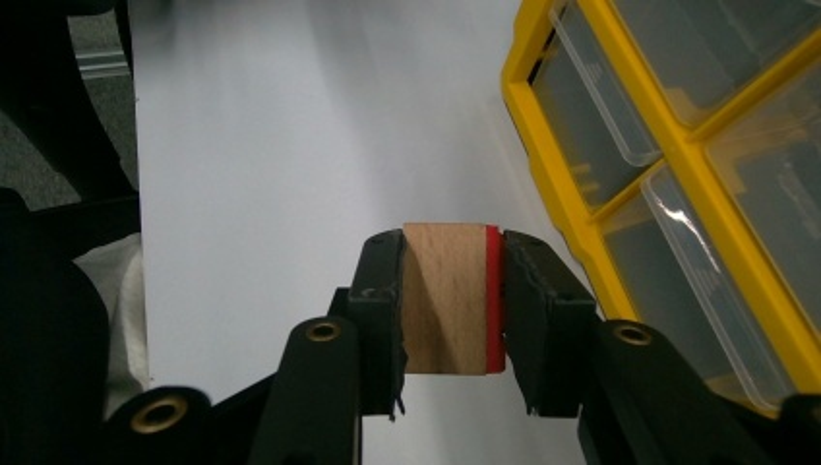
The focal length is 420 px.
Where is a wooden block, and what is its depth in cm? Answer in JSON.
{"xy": [446, 252], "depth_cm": 9.1}
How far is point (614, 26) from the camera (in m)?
0.215
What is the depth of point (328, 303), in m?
0.271
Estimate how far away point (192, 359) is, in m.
0.252
